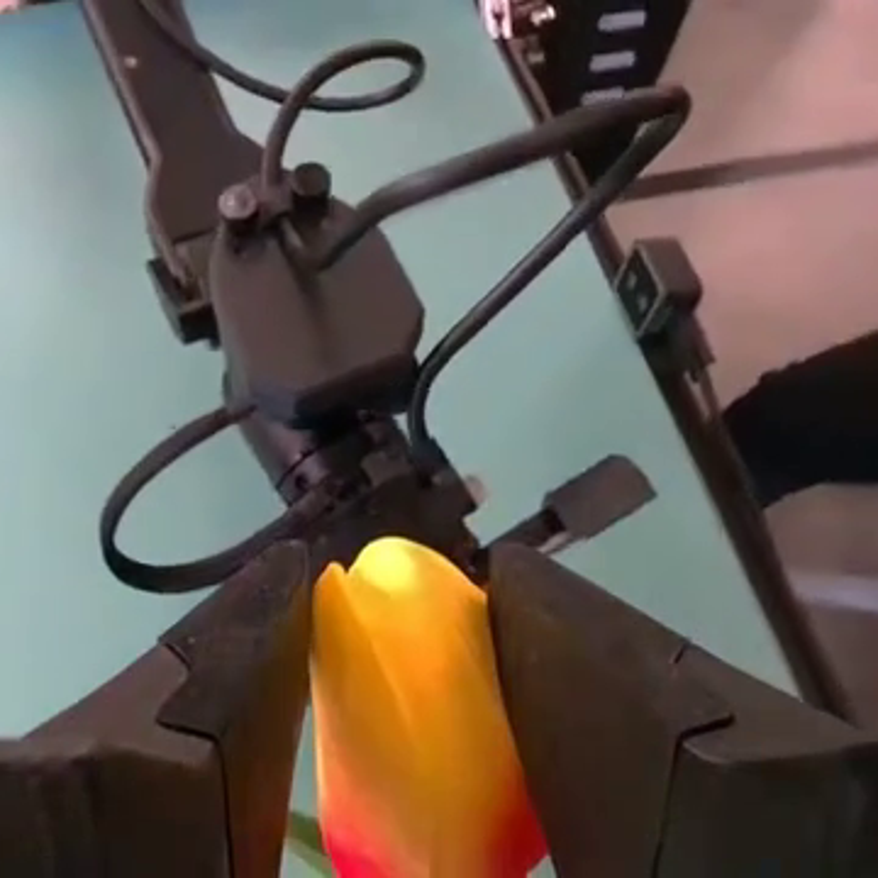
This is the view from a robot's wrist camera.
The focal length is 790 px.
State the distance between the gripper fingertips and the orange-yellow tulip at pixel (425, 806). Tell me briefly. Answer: The separation between the fingertips and the orange-yellow tulip at pixel (425, 806) measures 1.1 in.
